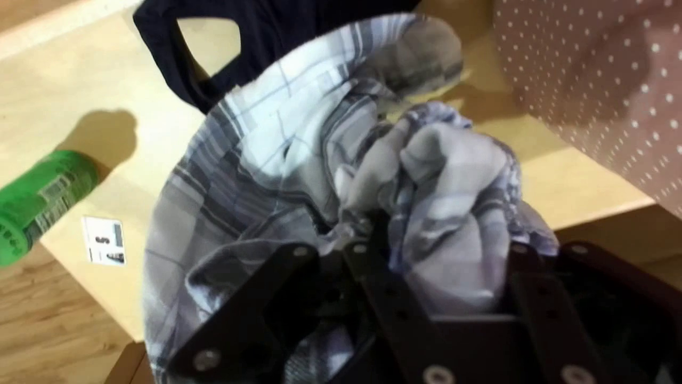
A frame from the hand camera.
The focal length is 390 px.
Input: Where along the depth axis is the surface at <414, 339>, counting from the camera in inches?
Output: 3.1 inches.
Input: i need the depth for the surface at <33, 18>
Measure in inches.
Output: 16.7 inches.
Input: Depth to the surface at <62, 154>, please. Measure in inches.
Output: 18.8 inches.
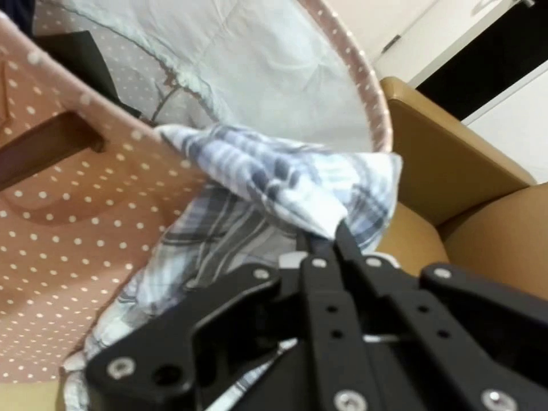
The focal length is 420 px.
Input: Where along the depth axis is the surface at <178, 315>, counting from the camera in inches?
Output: 4.0 inches.
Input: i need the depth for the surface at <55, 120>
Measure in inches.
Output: 7.4 inches.
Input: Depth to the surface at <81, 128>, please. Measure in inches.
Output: 7.5 inches.
